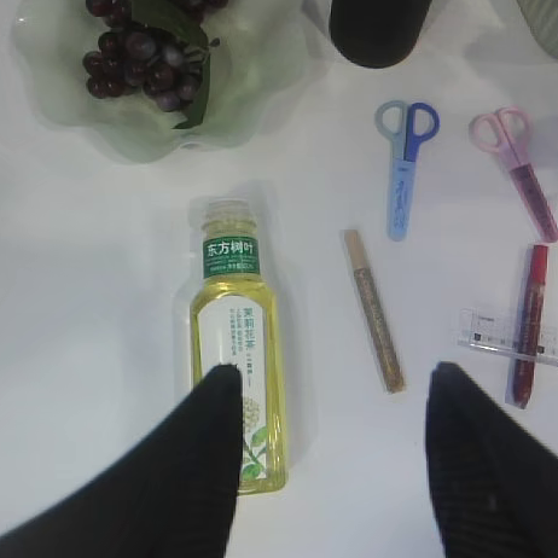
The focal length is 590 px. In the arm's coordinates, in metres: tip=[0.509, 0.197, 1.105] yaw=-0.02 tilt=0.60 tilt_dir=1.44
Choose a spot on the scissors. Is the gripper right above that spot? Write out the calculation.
Scissors: pixel (406, 141)
Going straight down, the gripper lands at: (297, 392)
Offset right in the picture ≈ 0.088 m
Offset up in the picture ≈ 0.204 m
Picture right, in the arm's axes = (cos(yaw), sin(yaw)) = (cos(-0.02), sin(-0.02)) = (1.000, -0.020)
Picture up, in the arm's axes = (-sin(yaw), cos(yaw)) = (0.020, 1.000)
Move = offset right × picture right + offset up × picture up = 0.088 × (1.000, -0.020) + 0.204 × (0.020, 1.000) = (0.092, 0.202) m
Target = tip + move = (0.509, 0.197) + (0.092, 0.202) = (0.601, 0.399) m
Length of the move = √(0.092² + 0.202²) = 0.222 m
Lined up (within 0.02 m)? 0.222 ≥ 0.02, so no
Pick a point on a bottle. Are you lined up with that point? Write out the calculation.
Bottle: pixel (234, 329)
Going straight down, the gripper lands at: (297, 392)
Offset right in the picture ≈ -0.044 m
Offset up in the picture ≈ 0.041 m
Picture right, in the arm's axes = (cos(yaw), sin(yaw)) = (cos(-0.02), sin(-0.02)) = (1.000, -0.020)
Picture up, in the arm's axes = (-sin(yaw), cos(yaw)) = (0.020, 1.000)
Move = offset right × picture right + offset up × picture up = -0.044 × (1.000, -0.020) + 0.041 × (0.020, 1.000) = (-0.043, 0.042) m
Target = tip + move = (0.509, 0.197) + (-0.043, 0.042) = (0.466, 0.239) m
Length of the move = √((-0.043)² + 0.042²) = 0.060 m
Lined up (within 0.02 m)? 0.060 ≥ 0.02, so no
